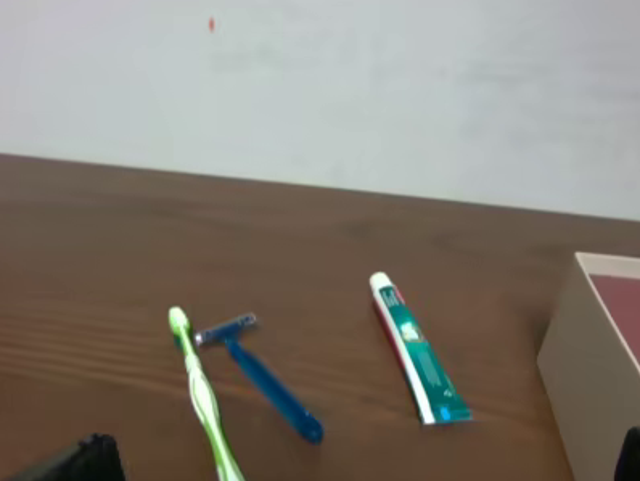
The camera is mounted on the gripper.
### how far sideways is the blue razor from the tool tip
I need it in cm.
9.6 centimeters left, approximately.

### what's the side-to-side gap from the fingers to the toothpaste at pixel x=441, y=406
I need it in cm.
Looks like 5.2 centimeters right.

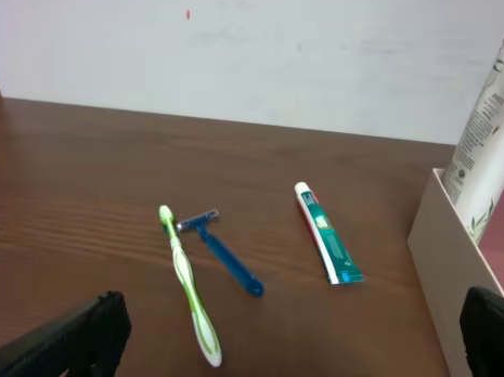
### how far sideways is the toothpaste at pixel x=343, y=272 from the tool tip
I need it in cm.
5.2 centimeters right, approximately.

### what's the side-to-side gap from the fingers to the toothbrush
I need it in cm.
Looks like 5.8 centimeters left.

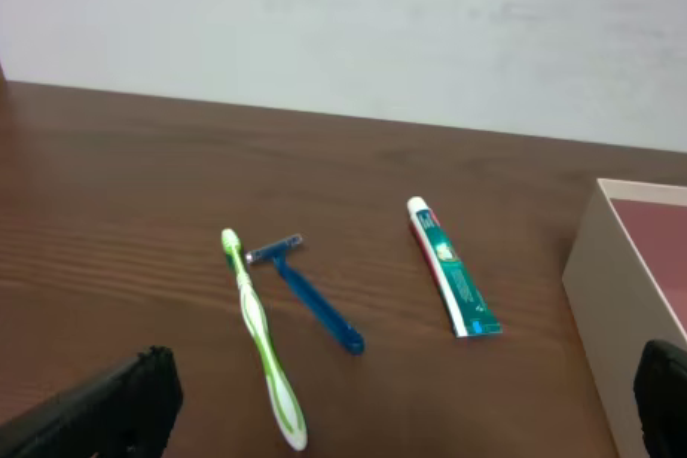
### how far sideways is the toothbrush at pixel x=289, y=414 from the tool tip
I need it in cm.
5.5 centimeters left, approximately.

### what's the side-to-side gap from the fingers to the toothpaste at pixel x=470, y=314
I need it in cm.
Looks like 5.0 centimeters right.

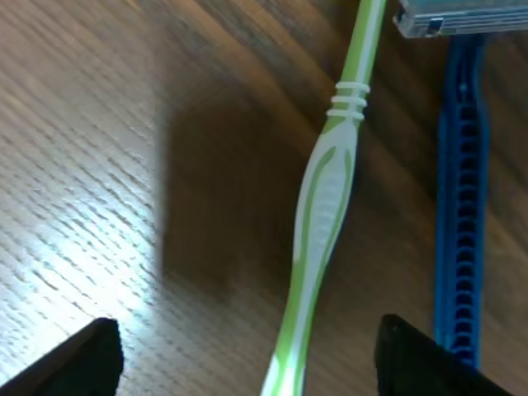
### how far sideways is the green toothbrush from the tool tip
I need it in cm.
2.6 centimeters right, approximately.

